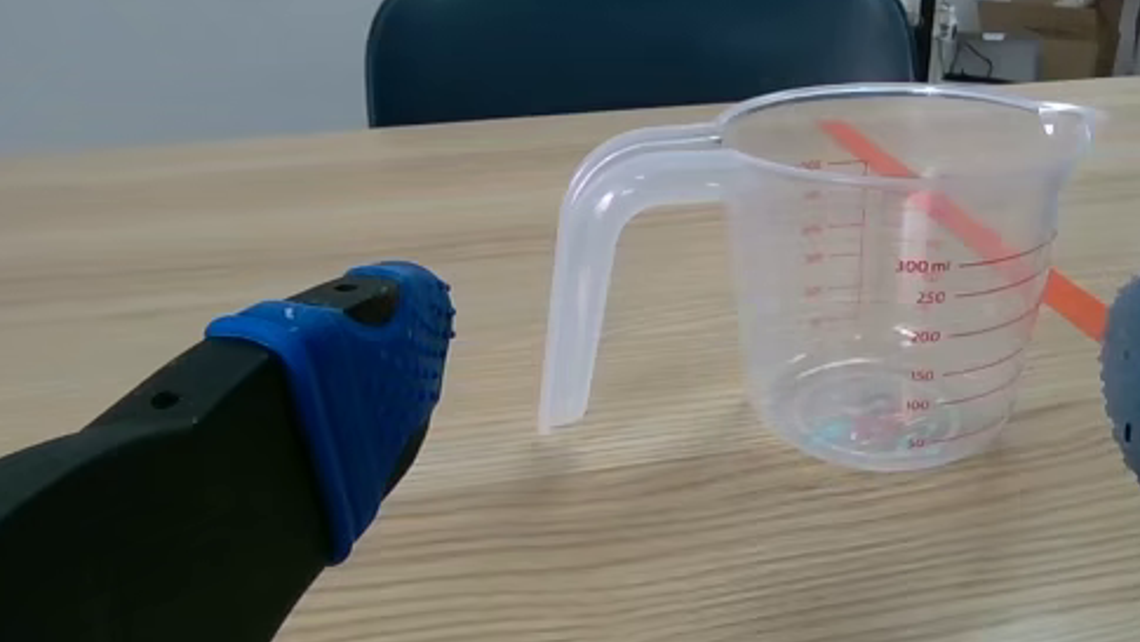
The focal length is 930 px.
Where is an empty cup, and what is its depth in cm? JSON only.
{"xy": [894, 269], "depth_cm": 21.2}
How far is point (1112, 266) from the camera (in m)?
0.36
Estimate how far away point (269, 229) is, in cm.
41.9
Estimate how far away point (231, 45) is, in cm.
149.2
